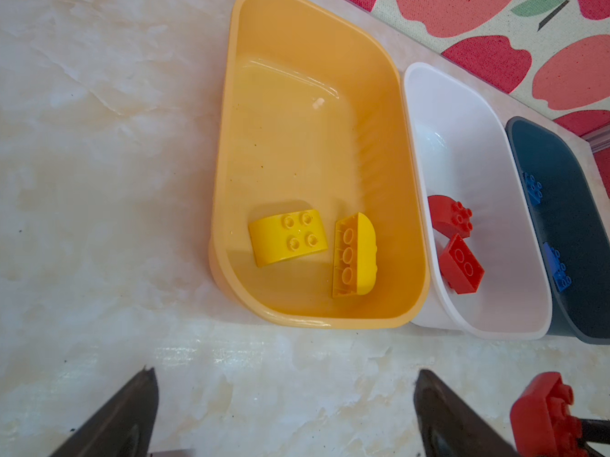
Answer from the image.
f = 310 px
Compare the white bin at (466, 163) and the yellow bin at (314, 137): which is nearer the fingertips? Reply in plain English.
Answer:
The yellow bin is the closer one.
The yellow lego brick at (284, 235) closer than 30 centimeters to the fingertips?
Answer:
Yes
Give the distance from the end effector fingertips to the red lego at (462, 271). I need it in centimetres. No need to be exact. Reply in plain English.
Answer:
28 centimeters, roughly.
